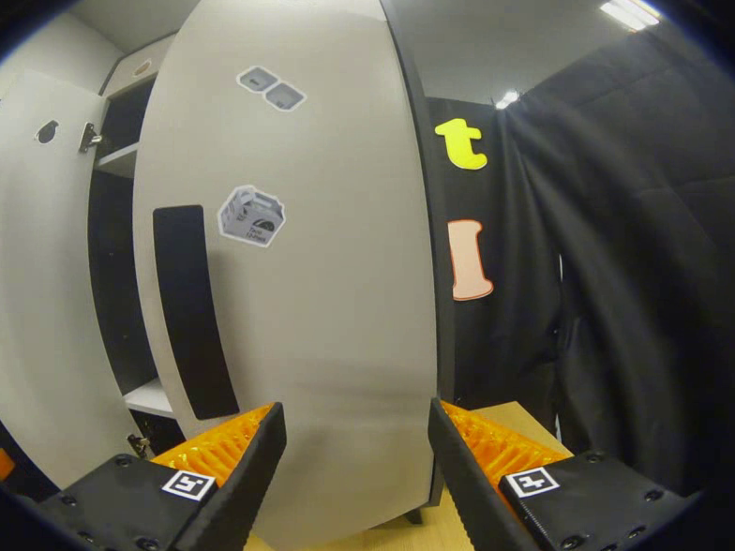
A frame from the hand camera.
Tell me whether point (587, 186) is closer to the camera than point (443, 141).
A: Yes
B: No
Answer: A
How far does the camera sit from point (452, 140)?
A: 1.057 meters
B: 0.605 meters
Answer: A
what depth is point (273, 326) at
A: 0.255 meters
B: 0.168 meters
Answer: A
Kindly provide the distance between point (412, 70) and point (443, 141).
A: 1.601 meters
B: 0.501 meters
C: 0.896 meters
Answer: C
Is point (412, 70) more remote from the camera than point (489, 469)?
A: No
B: Yes
Answer: B
Tell me how far into the scene point (202, 180) sits, measured from the camera.
A: 0.481 meters
B: 0.109 meters
C: 1.013 meters
D: 0.229 meters
Answer: D
